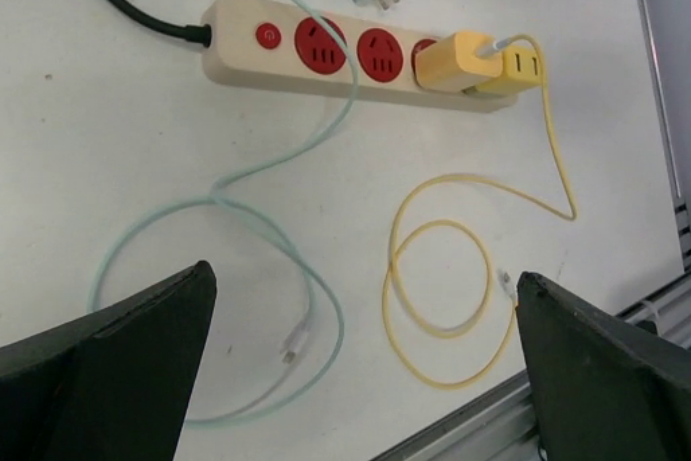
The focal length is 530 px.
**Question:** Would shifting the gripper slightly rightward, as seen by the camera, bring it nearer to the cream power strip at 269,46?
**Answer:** no

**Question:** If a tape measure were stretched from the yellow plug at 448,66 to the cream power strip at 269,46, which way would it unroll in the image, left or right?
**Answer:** left

